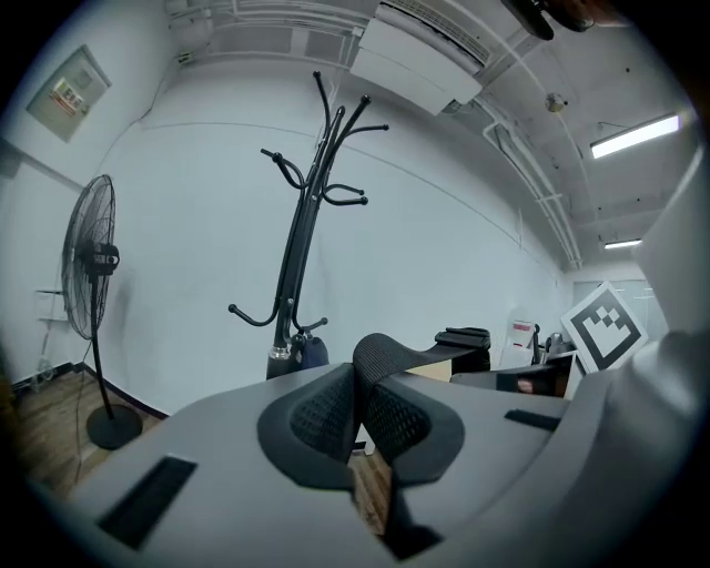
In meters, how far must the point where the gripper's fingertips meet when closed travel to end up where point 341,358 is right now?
0.98

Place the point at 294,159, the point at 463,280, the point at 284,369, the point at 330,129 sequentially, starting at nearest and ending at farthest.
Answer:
1. the point at 284,369
2. the point at 330,129
3. the point at 294,159
4. the point at 463,280

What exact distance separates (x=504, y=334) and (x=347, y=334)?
1936 millimetres

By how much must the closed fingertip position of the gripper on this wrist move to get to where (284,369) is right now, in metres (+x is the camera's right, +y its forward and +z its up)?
(-0.174, 0.237, -0.152)

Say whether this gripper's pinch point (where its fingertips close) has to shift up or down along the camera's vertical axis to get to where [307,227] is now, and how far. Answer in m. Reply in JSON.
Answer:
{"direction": "up", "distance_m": 0.187}

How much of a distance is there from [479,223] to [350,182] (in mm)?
1399

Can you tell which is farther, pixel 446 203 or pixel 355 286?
pixel 446 203

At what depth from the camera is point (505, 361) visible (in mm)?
1532

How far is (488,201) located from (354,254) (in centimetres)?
184.5

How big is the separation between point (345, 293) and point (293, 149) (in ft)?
3.42

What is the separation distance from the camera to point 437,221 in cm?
126.8

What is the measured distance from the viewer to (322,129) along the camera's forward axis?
996mm

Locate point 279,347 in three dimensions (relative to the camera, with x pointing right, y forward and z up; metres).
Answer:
(-0.183, 0.365, -0.157)

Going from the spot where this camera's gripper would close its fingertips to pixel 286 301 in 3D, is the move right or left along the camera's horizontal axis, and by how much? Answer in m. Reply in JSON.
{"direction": "left", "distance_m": 0.164}

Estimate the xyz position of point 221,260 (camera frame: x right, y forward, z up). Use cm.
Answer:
(-73.8, 77.5, 11.9)

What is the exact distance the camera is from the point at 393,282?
1113mm

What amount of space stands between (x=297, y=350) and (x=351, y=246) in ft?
2.50

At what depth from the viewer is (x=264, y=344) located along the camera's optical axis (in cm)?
82.5

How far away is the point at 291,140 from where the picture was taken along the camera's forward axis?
3.044 feet

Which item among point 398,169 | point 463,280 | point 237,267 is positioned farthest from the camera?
point 463,280

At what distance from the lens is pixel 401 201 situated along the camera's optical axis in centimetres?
116.4

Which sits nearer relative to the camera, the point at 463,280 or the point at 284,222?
the point at 284,222

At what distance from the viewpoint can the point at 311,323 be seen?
937 mm

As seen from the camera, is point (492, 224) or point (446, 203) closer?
point (446, 203)

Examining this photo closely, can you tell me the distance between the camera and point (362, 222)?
1.06 metres

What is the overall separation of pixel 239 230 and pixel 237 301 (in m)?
0.40

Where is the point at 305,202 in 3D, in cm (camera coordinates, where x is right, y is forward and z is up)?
(-12.6, 39.0, 20.0)
